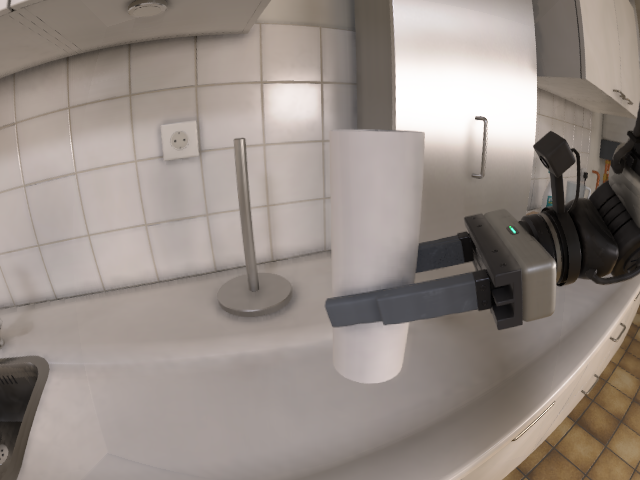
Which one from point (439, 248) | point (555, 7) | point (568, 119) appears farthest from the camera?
point (568, 119)

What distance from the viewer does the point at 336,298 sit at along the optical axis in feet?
0.824

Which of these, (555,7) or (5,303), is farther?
(555,7)

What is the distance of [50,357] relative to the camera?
16.84 inches

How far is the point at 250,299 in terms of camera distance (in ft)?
2.076

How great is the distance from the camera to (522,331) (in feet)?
1.664

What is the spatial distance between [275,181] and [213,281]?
0.292 meters

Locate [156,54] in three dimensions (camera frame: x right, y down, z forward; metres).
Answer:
(-0.366, -0.415, 0.554)

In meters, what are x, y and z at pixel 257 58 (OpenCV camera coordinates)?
(-0.147, -0.428, 0.649)

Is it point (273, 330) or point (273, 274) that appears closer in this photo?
point (273, 330)

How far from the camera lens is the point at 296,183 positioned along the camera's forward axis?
79.7 cm

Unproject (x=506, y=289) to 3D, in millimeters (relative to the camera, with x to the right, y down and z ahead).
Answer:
(133, 35, 195)

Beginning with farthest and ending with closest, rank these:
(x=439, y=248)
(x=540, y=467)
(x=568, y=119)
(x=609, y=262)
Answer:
(x=568, y=119)
(x=540, y=467)
(x=439, y=248)
(x=609, y=262)

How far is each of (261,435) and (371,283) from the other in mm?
268

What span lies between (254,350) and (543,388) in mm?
486

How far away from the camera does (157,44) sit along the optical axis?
0.546 m

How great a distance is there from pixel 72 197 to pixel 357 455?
30.23 inches

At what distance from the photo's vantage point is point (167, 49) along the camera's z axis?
1.837 feet

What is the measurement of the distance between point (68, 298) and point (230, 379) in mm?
561

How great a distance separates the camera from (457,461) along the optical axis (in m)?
0.290

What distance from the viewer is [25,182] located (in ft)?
1.665

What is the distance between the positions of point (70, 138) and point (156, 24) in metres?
0.324

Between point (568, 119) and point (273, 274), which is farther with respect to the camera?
point (568, 119)
